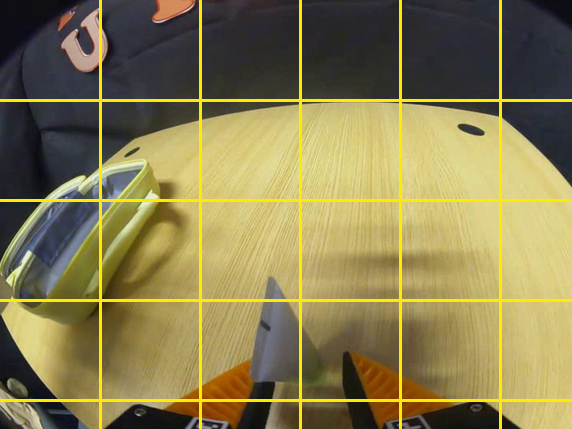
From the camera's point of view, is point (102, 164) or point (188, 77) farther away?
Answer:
point (102, 164)
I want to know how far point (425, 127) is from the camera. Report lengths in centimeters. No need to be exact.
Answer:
41 centimetres
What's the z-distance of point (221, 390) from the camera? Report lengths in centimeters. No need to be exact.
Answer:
9 centimetres
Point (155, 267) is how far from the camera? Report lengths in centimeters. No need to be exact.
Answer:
27 centimetres
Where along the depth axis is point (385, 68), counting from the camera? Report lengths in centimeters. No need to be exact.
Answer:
46 centimetres
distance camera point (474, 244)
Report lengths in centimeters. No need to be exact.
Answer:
21 centimetres
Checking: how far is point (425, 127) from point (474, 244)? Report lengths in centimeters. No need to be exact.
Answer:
31 centimetres
